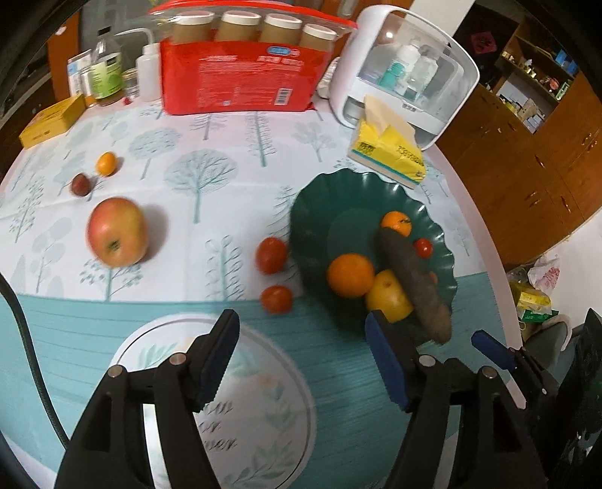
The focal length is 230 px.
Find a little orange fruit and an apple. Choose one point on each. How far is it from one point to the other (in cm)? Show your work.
Little orange fruit: at (350, 274), depth ≈ 21.5 cm
Apple: at (117, 230), depth ≈ 15.5 cm
Gap across the image ≈ 21.0 cm
Depth gap = 21.5 − 15.5 = 6.0 cm
Straight-line distance = √(gap across the image² + depth gap²) = √(21.0² + 6.0²) = 21.8 cm
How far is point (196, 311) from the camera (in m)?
0.20
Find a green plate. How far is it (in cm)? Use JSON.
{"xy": [337, 213], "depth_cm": 29.2}
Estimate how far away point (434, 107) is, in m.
0.35
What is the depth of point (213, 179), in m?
0.27
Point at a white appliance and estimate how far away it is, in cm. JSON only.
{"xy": [362, 63], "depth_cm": 28.6}
